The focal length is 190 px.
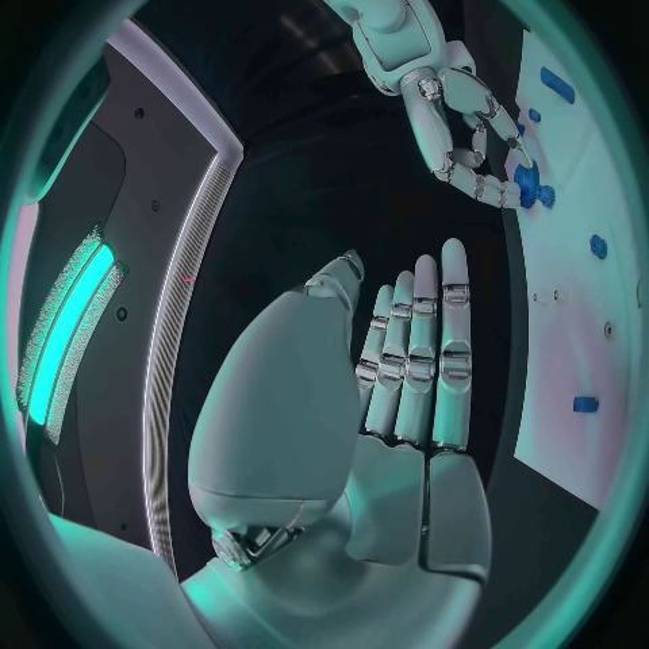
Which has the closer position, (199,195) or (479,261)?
(479,261)

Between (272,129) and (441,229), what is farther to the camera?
(272,129)

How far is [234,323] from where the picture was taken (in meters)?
0.83

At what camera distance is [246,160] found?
1149mm

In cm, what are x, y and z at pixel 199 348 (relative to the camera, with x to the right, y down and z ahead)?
(-74.2, 10.9, 91.1)

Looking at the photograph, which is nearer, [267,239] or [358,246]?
[358,246]

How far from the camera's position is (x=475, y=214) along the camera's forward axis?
50.3 centimetres

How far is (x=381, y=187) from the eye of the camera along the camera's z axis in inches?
26.34

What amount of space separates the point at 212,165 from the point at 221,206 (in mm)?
312

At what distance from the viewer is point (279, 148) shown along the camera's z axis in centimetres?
99.4

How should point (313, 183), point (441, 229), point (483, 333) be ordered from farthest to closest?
point (313, 183), point (441, 229), point (483, 333)

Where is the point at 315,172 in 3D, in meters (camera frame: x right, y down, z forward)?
(-0.061, -0.627, 0.822)

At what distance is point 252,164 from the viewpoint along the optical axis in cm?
109.3

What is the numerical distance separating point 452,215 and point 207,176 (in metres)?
1.61

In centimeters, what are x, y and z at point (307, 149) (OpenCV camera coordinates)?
(-11.6, -81.6, 88.1)

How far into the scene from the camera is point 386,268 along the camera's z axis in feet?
2.00

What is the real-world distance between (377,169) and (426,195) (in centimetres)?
24.1

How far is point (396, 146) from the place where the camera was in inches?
26.54

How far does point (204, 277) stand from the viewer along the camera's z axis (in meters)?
1.02

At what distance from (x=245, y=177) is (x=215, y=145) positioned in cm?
46.0

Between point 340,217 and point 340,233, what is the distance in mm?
66

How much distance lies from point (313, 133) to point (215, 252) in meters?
0.86

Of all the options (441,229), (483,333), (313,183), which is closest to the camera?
(483,333)
